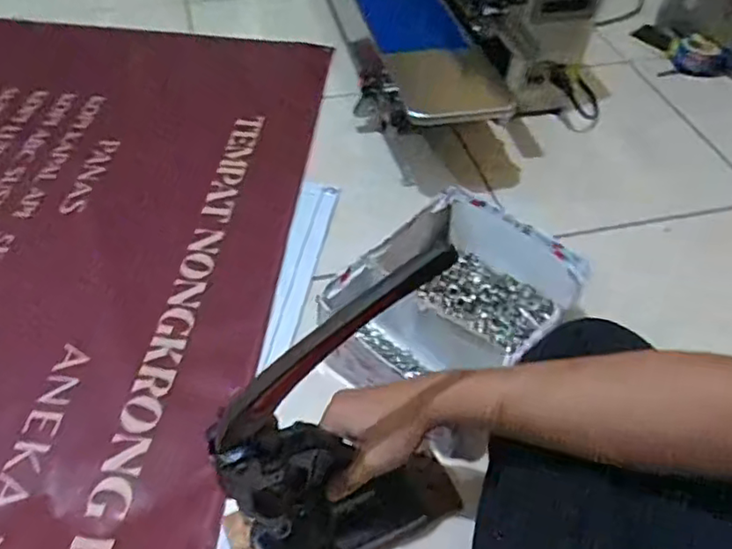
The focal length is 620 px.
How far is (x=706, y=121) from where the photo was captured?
3.622 feet

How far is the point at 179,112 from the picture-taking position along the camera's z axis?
3.458 feet

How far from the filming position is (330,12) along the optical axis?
125.9cm

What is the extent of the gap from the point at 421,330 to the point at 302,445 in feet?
0.98

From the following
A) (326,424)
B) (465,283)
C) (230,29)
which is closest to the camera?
(326,424)

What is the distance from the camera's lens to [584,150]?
41.66 inches

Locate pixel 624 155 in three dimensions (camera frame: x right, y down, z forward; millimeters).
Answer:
(427, -198, 1053)

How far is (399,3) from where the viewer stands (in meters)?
1.10

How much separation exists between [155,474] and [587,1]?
35.78 inches

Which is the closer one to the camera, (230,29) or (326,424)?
(326,424)

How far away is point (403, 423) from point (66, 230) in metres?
0.62

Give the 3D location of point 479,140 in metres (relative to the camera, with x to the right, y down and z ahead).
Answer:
(0.185, -0.220, 1.032)

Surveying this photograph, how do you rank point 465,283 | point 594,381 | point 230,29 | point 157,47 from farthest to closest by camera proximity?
point 230,29, point 157,47, point 465,283, point 594,381

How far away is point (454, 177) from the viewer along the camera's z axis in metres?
0.99

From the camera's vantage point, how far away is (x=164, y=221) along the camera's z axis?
2.885 feet

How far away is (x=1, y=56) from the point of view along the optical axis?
124.6cm

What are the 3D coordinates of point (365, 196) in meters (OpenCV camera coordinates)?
(-0.001, -0.121, 0.967)

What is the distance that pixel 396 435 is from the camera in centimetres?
49.6

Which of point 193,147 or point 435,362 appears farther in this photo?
point 193,147

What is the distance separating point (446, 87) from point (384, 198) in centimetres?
22.3

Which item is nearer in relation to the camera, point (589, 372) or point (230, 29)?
point (589, 372)

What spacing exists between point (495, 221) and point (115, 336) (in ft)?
1.62

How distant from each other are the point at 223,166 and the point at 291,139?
137 mm
